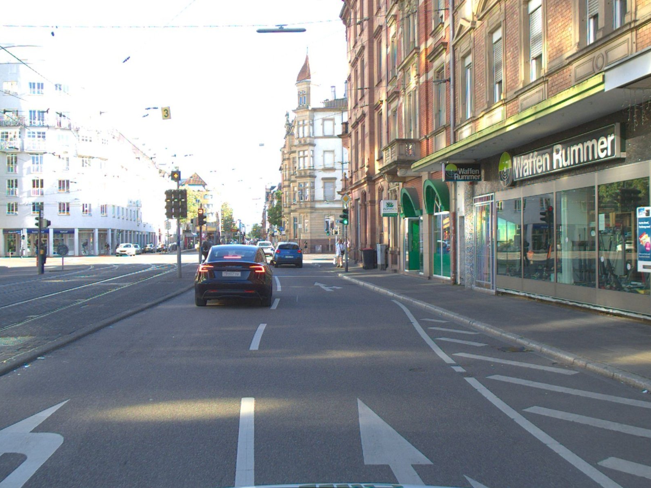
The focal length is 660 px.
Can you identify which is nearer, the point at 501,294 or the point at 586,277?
the point at 586,277

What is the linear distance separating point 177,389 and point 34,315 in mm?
7764

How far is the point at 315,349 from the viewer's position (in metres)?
9.54

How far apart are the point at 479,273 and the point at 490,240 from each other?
3.15 feet

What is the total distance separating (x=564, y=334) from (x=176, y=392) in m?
6.73

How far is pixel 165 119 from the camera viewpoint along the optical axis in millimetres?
21745

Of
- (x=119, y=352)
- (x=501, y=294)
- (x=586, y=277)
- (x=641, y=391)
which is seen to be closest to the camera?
(x=641, y=391)

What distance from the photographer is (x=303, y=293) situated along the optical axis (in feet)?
66.3

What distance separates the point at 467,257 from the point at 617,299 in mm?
8027

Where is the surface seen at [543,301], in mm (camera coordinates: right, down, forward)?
(5209, 1307, 15760)

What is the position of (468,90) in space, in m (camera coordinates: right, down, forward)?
(4.70, -4.80, 21.59)

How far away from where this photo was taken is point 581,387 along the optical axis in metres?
7.22

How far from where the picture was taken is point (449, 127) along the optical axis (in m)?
22.9

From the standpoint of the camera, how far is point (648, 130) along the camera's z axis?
36.8 feet

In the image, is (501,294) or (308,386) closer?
(308,386)

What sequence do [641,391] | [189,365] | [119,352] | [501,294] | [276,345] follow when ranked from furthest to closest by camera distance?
[501,294] > [276,345] > [119,352] > [189,365] > [641,391]

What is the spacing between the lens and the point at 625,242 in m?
13.5

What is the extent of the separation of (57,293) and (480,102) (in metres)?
13.8

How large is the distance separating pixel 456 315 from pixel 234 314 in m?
4.72

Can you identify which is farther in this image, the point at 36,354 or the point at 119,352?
the point at 119,352

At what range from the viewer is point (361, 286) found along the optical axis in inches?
950

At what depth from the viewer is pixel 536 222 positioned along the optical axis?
19612 millimetres

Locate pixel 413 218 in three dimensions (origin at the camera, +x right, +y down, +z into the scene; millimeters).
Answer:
(3814, -1076, 28643)
